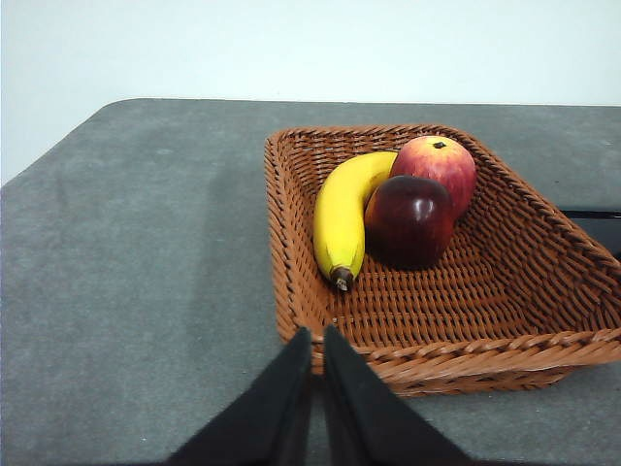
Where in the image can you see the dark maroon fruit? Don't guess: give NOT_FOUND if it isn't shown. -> (409, 220)
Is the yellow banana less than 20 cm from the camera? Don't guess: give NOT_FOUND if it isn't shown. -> no
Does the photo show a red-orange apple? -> yes
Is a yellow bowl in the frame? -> no
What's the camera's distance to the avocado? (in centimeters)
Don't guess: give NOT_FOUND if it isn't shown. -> NOT_FOUND
